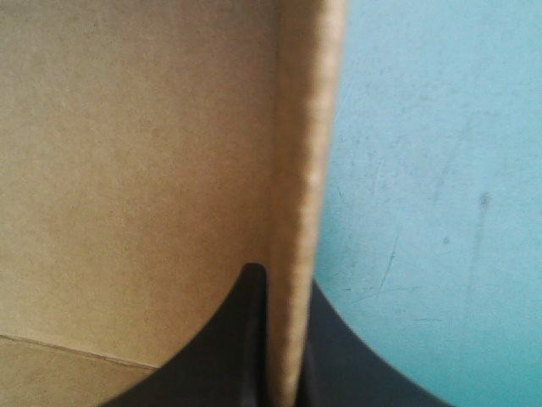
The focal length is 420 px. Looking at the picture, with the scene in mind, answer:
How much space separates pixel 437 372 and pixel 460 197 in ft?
0.388

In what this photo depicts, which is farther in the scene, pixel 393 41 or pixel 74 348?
pixel 393 41

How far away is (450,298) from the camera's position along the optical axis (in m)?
0.283

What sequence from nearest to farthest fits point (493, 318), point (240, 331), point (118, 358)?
1. point (240, 331)
2. point (118, 358)
3. point (493, 318)

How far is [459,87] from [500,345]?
17.5 cm

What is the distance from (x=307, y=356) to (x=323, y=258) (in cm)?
21.7

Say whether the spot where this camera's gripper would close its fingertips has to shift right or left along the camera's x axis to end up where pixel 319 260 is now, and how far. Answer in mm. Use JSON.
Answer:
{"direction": "right", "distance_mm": 33}

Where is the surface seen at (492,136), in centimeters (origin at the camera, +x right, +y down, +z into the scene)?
(15.1, -3.2, 28.7)

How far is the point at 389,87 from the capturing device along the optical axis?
0.292m

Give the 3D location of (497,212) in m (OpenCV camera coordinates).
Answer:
(0.153, 0.019, 0.284)

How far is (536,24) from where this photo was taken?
0.290 m

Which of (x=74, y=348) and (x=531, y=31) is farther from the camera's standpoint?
(x=531, y=31)

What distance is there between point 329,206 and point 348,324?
0.266 feet

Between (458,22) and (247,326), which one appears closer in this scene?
(247,326)

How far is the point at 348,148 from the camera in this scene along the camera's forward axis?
0.292m

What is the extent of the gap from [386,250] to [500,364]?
104 mm

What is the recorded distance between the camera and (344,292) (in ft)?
0.943

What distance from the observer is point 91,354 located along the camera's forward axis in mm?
196

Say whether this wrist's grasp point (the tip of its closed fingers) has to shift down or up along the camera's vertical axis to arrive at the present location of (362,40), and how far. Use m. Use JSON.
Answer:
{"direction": "up", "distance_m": 0.133}

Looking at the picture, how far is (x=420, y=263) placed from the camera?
0.286 metres

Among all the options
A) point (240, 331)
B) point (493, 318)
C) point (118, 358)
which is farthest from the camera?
point (493, 318)

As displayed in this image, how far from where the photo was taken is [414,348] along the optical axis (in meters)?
0.283

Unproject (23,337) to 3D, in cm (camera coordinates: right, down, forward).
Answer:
(-11.6, 7.2, 19.8)

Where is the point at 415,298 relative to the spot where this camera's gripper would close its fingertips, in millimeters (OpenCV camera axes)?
(97, 45, 162)

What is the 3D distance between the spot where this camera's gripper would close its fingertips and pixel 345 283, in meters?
0.177

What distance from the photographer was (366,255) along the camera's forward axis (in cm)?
28.8

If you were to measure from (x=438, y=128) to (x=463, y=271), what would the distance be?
0.323 ft
